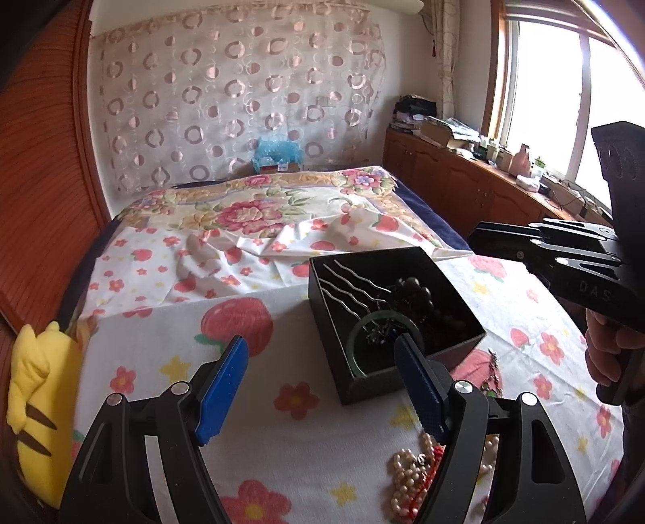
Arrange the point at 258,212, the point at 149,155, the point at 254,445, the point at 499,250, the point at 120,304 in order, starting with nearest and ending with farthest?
the point at 499,250 → the point at 254,445 → the point at 120,304 → the point at 258,212 → the point at 149,155

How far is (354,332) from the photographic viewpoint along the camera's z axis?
21.5 cm

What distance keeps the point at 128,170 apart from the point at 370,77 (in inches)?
82.46

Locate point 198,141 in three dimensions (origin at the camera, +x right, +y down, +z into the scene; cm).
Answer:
(-93.4, -100.5, 151.5)

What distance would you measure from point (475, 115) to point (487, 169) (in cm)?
71.7

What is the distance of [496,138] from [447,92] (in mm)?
550

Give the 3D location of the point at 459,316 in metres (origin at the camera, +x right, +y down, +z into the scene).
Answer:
(0.129, 0.040, 0.207)

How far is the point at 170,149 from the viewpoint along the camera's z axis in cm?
145.8

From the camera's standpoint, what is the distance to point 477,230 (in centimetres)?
14.3

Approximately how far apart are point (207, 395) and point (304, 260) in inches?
26.88

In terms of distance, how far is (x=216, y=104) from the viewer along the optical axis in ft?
4.521

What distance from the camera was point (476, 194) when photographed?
1.255m

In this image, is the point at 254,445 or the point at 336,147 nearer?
the point at 254,445

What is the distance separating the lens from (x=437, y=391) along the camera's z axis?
70 mm

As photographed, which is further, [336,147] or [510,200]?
[336,147]

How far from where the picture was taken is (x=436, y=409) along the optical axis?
6.5cm

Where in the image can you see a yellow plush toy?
(28,387)

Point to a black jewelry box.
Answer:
(440, 355)

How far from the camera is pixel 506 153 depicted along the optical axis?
1.175 metres

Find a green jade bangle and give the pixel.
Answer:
(356, 342)

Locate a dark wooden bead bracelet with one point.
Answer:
[415, 298]
